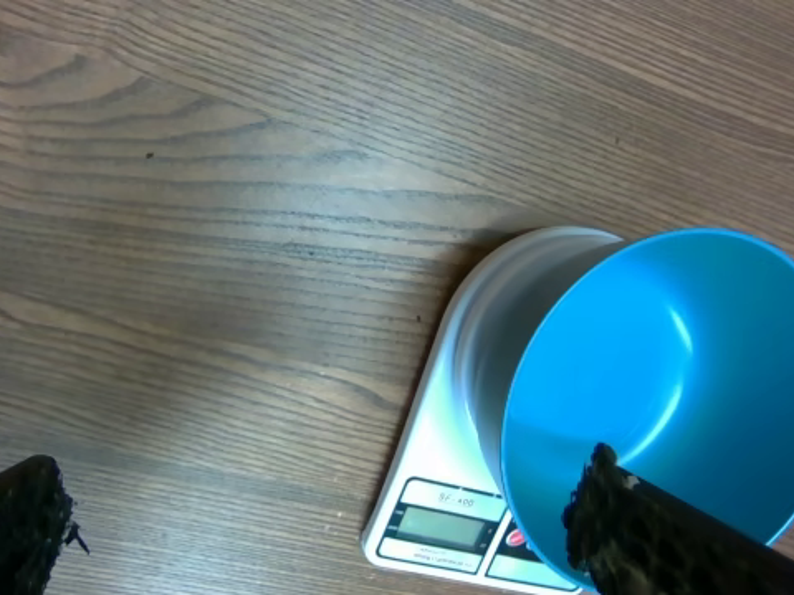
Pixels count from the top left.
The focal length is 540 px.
Q: Is a rightward sweep from the image centre the one that risks meeting the bright blue bowl located at column 680, row 369?
A: yes
Q: Does dragging the bright blue bowl located at column 680, row 369 leftward take it away from the middle of the image?
A: no
